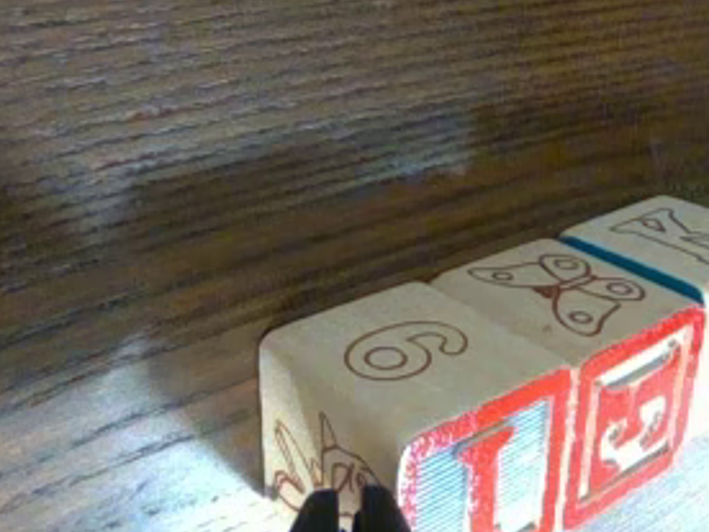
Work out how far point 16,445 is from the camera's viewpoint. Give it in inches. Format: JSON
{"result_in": 3.9}

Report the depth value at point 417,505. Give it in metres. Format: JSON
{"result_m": 0.100}

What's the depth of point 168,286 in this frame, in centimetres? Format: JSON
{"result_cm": 10.4}

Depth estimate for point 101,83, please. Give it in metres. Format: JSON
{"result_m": 0.090}

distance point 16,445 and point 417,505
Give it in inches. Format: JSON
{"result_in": 1.9}

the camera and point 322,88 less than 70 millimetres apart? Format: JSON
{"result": false}

